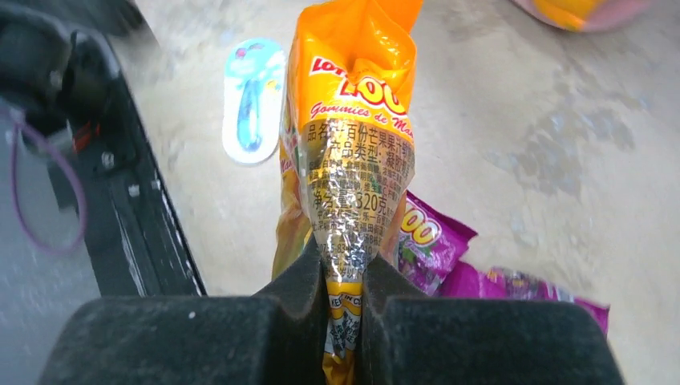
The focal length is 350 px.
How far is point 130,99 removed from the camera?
45.6 cm

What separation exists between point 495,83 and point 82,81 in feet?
1.610

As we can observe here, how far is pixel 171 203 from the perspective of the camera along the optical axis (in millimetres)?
430

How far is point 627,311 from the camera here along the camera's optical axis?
1.200 ft

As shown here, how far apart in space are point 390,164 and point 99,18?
20.64 inches

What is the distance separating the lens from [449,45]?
43.7cm

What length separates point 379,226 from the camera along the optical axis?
0.343 feet

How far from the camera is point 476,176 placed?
0.405 metres

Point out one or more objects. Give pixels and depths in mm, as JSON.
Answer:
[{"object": "large orange-yellow candy bag", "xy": [352, 120], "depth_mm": 113}]

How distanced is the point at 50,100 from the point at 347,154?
0.403 metres

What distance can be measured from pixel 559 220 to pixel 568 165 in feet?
0.215

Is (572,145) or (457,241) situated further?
(572,145)

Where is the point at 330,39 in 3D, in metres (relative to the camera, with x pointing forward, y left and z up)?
(0.129, 0.006, 0.059)

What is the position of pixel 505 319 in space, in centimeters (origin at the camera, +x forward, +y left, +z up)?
(3.3, -1.5, -1.2)

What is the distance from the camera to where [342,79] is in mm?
120

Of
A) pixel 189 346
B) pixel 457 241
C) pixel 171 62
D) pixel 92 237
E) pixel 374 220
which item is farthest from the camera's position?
pixel 171 62

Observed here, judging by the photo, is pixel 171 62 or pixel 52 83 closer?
pixel 52 83

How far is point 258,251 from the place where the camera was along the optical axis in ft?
1.344
